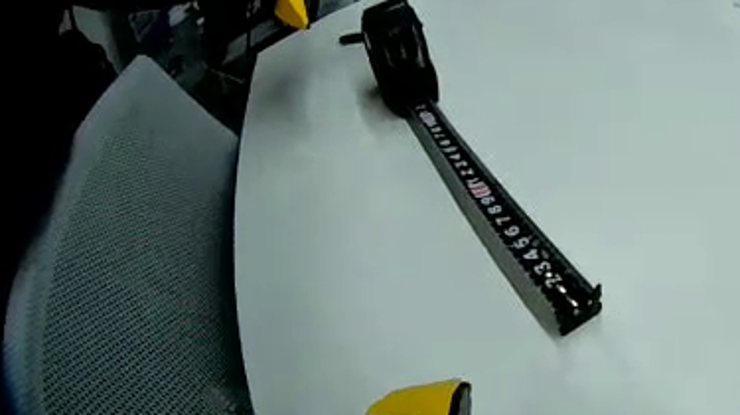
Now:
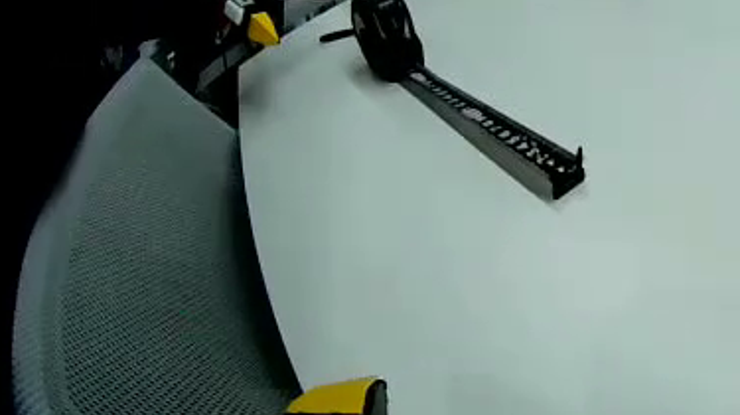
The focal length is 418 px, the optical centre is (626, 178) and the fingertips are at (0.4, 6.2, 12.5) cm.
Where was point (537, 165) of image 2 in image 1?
[544, 289]
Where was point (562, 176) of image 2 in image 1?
[572, 313]
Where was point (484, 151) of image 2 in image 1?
[485, 243]
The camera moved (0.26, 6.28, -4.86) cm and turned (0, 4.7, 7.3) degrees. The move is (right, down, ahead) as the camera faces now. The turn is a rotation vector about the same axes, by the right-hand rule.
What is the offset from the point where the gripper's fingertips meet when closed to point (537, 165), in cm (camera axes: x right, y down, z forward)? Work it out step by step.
Same point in image 1: (544, 289)
Lens distortion: small
With the camera's turn undone = (544, 289) rotated by (0, -4.7, -7.3) degrees = (523, 303)
Shift in y = 303 − 165 = 138 px
Pixels from centre = 303 − 178 = 125 px
Depth = (focal length × move down − pixels from centre × move ahead) / shift = (418 × 6.28 − 125 × (-4.86)) / 138 = (2625.04 − (-607.5)) / 138 = 3232.54 / 138 = 23.4 cm
Right of the camera = (x − centre x) × depth / focal length = (537 − 626) × 23.4 / 418 = -5.0 cm
Down from the camera = (y − centre y) × depth / focal length = (165 − 178) × 23.4 / 418 = -0.7 cm
From the fingertips = (right, down, depth) − fingertips = (-5.0, -0.7, 23.4) − (0.4, 6.2, 12.5) = (-5.4, -6.9, 10.9) cm
Would closing now pinch that exact spot? no
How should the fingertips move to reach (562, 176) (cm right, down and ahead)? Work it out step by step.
Same point in image 1: (572, 313)
Lens distortion: small
With the camera's turn undone = (572, 313) rotated by (0, -4.7, -7.3) degrees = (555, 323)
Shift in y = 323 − 176 = 147 px
Pixels from centre = 323 − 178 = 145 px
Depth = (focal length × move down − pixels from centre × move ahead) / shift = (418 × 6.28 − 145 × (-4.86)) / 147 = (2625.04 − (-704.7)) / 147 = 3329.74 / 147 = 22.7 cm
Right of the camera = (x − centre x) × depth / focal length = (562 − 626) × 22.7 / 418 = -3.5 cm
Down from the camera = (y − centre y) × depth / focal length = (176 − 178) × 22.7 / 418 = -0.1 cm
From the fingertips = (right, down, depth) − fingertips = (-3.5, -0.1, 22.7) − (0.4, 6.2, 12.5) = (-3.9, -6.3, 10.2) cm
Would closing now pinch that exact spot? no
